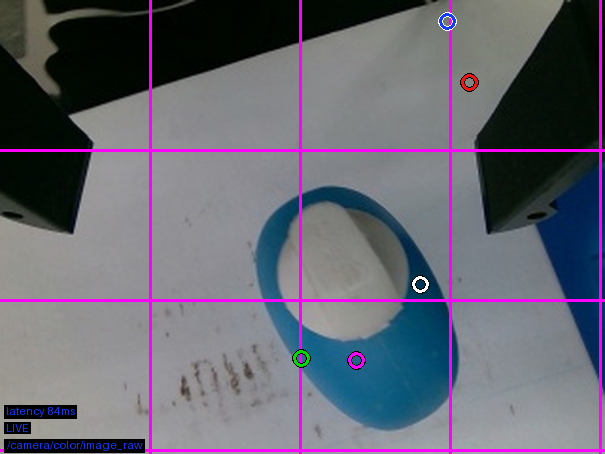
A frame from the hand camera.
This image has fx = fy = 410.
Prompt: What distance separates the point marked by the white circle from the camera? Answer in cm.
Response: About 11.6 centimetres

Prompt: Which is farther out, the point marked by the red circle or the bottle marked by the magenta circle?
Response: The point marked by the red circle

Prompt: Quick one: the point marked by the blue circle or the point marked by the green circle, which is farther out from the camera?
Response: The point marked by the blue circle

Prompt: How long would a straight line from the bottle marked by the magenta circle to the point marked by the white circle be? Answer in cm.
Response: About 2.8 centimetres

